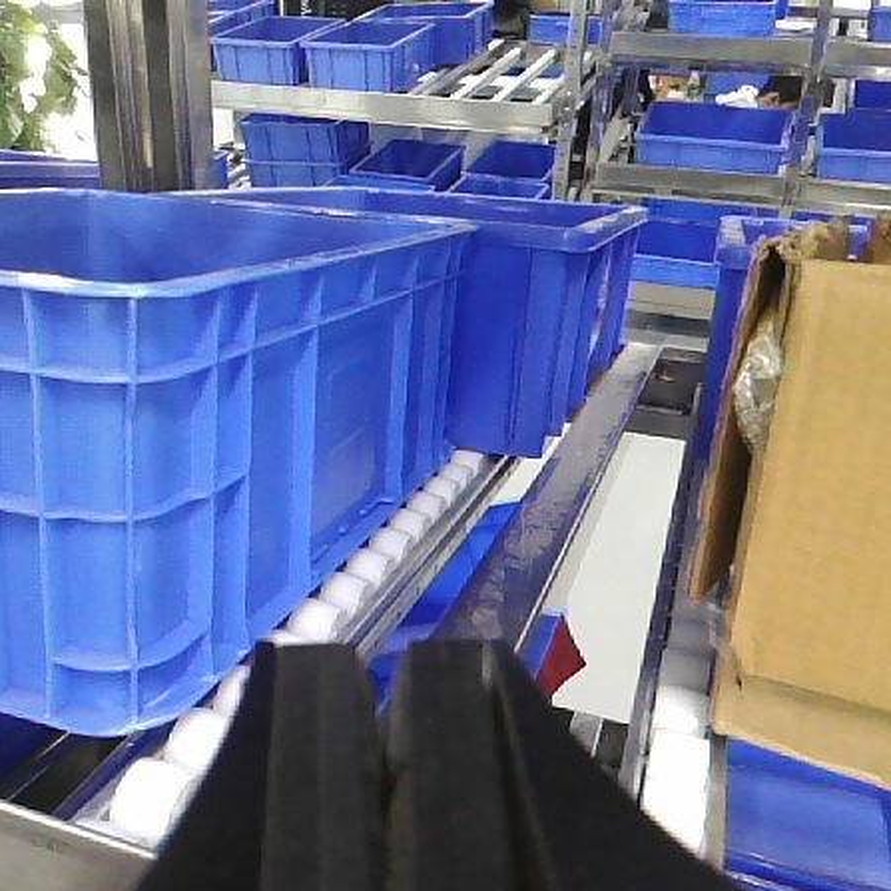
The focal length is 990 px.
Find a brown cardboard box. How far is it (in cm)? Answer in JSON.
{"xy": [866, 529], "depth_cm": 35.1}
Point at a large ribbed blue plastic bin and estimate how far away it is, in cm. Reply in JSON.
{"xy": [64, 447], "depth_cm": 33.1}
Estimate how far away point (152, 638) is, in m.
0.359
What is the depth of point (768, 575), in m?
0.368
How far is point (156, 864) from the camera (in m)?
0.076
